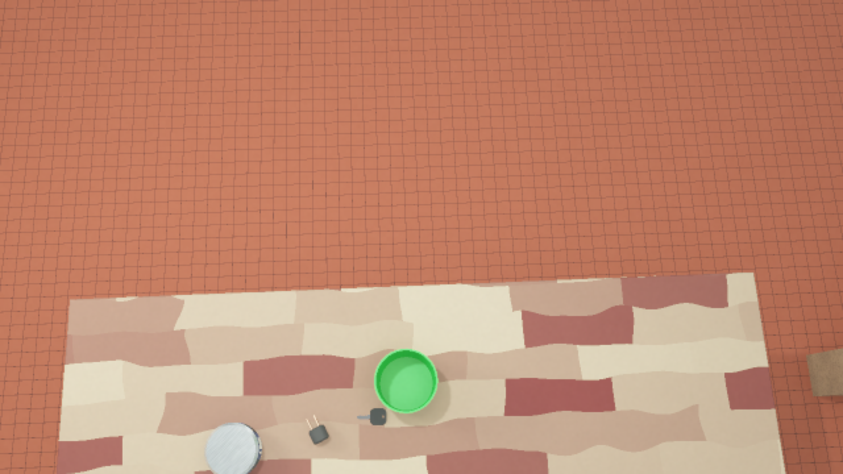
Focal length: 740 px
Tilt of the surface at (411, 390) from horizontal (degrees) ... 0°
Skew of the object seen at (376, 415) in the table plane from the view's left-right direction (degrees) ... 1°
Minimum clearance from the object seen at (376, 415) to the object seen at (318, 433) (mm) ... 52 millimetres
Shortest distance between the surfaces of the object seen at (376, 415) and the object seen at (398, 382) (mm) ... 8 millimetres
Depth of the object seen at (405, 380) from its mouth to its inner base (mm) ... 74 millimetres
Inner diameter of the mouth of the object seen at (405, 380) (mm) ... 93 millimetres
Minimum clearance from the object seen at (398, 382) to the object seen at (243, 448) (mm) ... 202 millimetres
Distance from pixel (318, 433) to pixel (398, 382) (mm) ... 151 millimetres
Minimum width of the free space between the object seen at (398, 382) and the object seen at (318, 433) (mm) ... 101 millimetres
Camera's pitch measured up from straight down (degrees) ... 15°
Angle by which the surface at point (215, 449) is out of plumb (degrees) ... 90°
